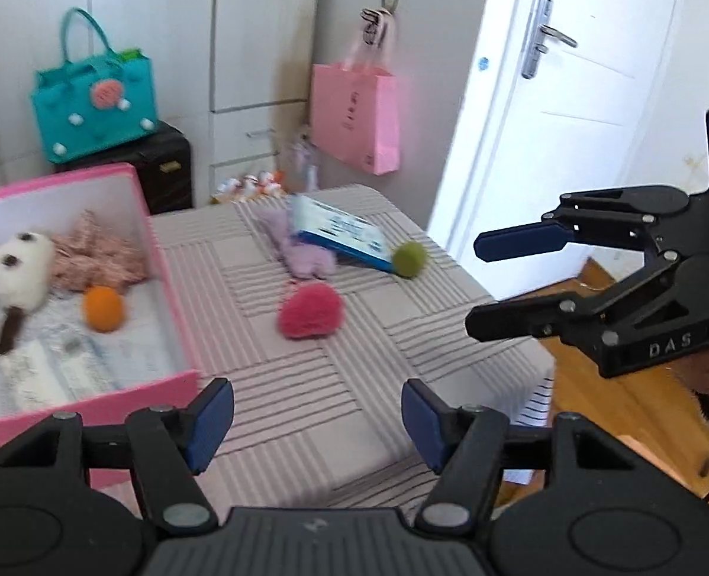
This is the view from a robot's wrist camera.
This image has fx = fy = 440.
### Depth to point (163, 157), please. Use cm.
Looks like 97.7cm.

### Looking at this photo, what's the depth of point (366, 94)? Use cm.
About 104.2cm from the camera.

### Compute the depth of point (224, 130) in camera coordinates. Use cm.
Estimated at 128.6cm.

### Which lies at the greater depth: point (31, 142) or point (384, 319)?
Probably point (31, 142).

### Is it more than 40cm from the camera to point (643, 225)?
no

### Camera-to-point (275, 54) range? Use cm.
Estimated at 122.4cm.

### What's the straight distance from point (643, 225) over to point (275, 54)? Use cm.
My estimate is 130.0cm.

